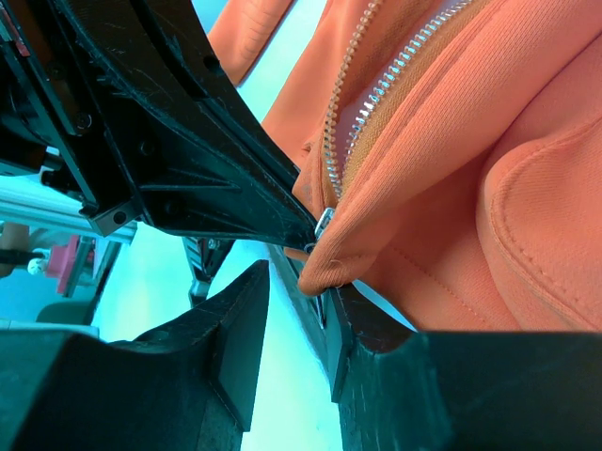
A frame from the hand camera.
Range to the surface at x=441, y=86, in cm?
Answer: Somewhere near 10.7 cm.
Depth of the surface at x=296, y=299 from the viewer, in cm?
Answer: About 26.7 cm from the camera.
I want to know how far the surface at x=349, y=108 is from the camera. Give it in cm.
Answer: 13.1 cm from the camera.
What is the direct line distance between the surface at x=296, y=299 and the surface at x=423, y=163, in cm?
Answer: About 17.7 cm, straight-line.
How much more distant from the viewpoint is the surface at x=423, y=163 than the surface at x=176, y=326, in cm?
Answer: About 3.1 cm further away.
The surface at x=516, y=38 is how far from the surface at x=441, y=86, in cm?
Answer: That's roughly 2.3 cm.
